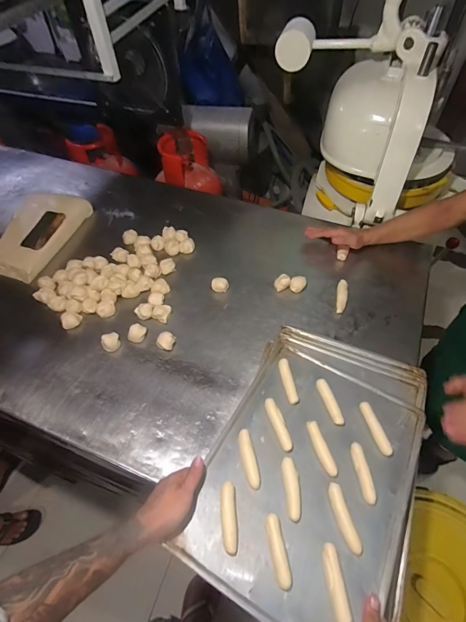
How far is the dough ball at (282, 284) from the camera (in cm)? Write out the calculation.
Opposite edges: (281, 274), (281, 291)
Real span ≈ 4.7 cm
Apparent span = 291 − 274 = 17 px
Focal length ≈ 350 px
Distance from the camera = focal length × real span ÷ apparent span = 350 × 4.7 ÷ 17 = 96.8 cm
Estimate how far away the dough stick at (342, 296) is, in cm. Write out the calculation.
Opposite edges: (342, 279), (341, 314)
Real span ≈ 9.1 cm
Apparent span = √((342 − 341)² + (314 − 279)²) = 35 px
Distance from the camera = focal length × real span ÷ apparent span = 350 × 9.1 ÷ 35 = 91.0 cm
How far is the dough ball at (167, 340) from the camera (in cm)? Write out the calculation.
Opposite edges: (169, 331), (162, 349)
Real span ≈ 4.7 cm
Apparent span = √((169 − 162)² + (349 − 331)²) = 19 px
Distance from the camera = focal length × real span ÷ apparent span = 350 × 4.7 ÷ 19 = 86.6 cm
